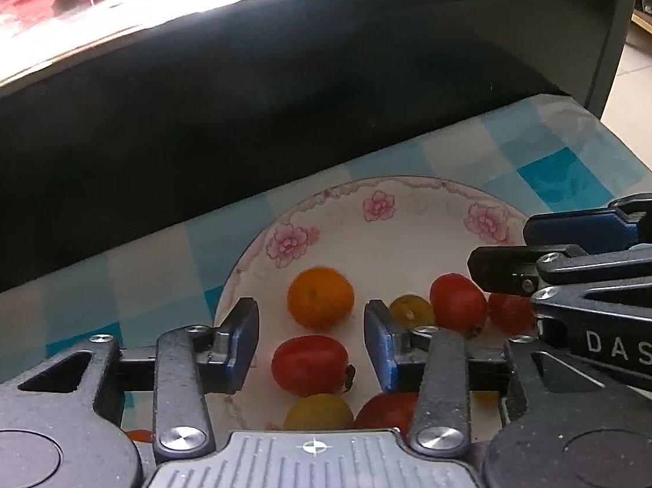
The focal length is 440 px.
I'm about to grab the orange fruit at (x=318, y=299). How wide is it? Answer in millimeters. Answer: 32 millimetres.
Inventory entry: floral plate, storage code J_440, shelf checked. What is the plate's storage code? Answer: The storage code is J_440.
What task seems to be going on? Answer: A gripper seems to be reaching in to pick up something small and round from a plate.
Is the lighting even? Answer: No, the top left corner is very bright while the dark panel beside it is in shadow.
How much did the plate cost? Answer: Can't tell from the photo.
